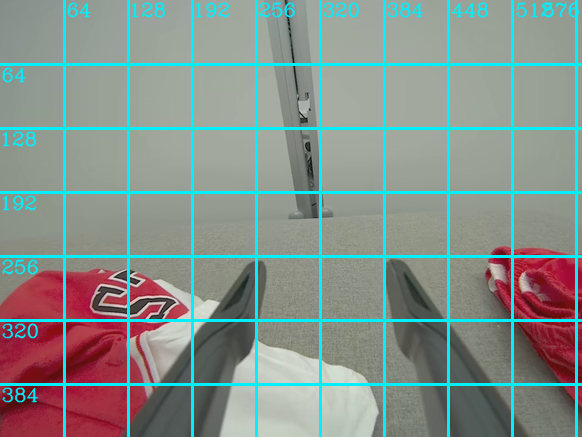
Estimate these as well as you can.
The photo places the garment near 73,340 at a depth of 19.1 cm.
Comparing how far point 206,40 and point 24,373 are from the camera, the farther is point 206,40.
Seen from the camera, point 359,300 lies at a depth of 27.0 cm.
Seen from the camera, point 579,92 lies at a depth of 53.8 cm.
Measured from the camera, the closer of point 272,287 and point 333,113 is point 272,287.
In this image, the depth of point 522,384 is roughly 17.9 cm.
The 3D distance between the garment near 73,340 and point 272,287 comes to 16.3 cm.
